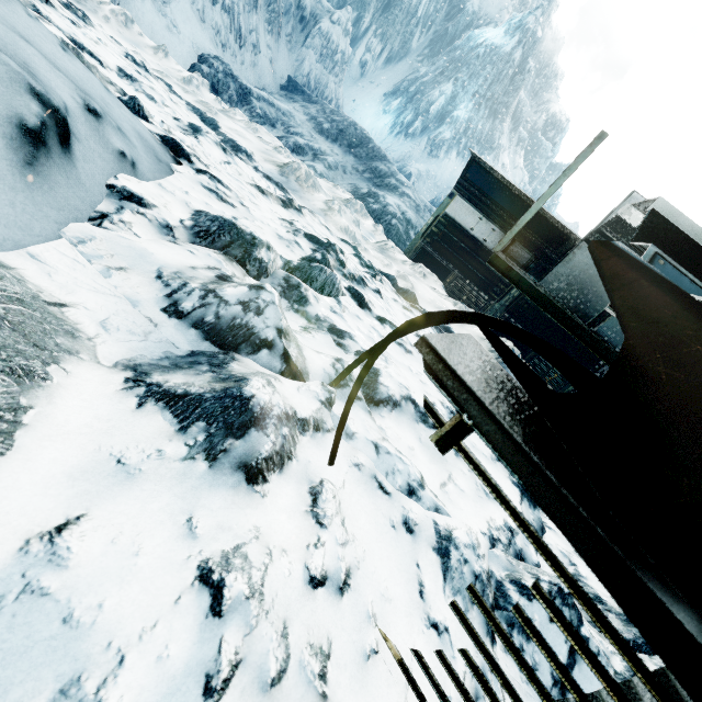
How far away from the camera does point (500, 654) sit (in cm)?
133

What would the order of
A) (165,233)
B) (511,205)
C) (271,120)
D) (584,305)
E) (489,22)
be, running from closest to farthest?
1. (165,233)
2. (584,305)
3. (511,205)
4. (271,120)
5. (489,22)

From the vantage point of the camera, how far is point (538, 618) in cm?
147

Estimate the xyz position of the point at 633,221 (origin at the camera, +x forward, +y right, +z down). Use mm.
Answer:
(7230, 5818, -2678)

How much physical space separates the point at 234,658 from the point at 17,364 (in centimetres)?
85

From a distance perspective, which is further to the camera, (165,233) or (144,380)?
(165,233)

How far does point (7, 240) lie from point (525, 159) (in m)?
54.3

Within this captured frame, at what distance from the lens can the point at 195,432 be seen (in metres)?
1.05

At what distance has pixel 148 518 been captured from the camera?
2.69 ft

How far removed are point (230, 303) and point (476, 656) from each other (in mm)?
1679

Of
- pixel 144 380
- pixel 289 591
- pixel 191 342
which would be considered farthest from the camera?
pixel 191 342

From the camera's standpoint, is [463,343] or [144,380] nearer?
[463,343]

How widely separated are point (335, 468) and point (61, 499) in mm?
877

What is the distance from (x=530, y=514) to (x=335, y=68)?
29362mm

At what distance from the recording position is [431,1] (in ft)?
112

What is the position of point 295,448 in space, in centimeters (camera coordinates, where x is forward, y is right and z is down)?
(132, -21, 36)

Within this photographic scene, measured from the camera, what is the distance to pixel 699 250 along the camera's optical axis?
558 centimetres

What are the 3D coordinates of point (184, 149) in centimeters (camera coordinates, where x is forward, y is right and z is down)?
(351, -166, -201)

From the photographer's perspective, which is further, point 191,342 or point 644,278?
point 191,342

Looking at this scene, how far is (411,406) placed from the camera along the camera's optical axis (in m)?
2.37

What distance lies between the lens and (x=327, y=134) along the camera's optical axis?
18484 millimetres

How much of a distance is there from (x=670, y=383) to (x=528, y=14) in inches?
1779

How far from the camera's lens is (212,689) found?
65 cm
